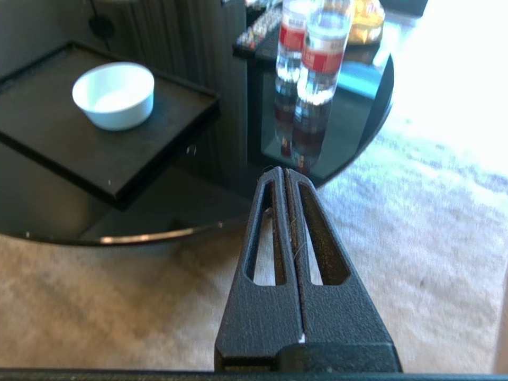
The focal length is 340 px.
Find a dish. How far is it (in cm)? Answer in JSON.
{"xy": [114, 94], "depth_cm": 56.5}
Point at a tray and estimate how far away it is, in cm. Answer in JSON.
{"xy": [29, 111], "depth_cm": 54.2}
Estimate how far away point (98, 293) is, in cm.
81.3
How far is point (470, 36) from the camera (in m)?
1.609
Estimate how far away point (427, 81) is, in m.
1.377
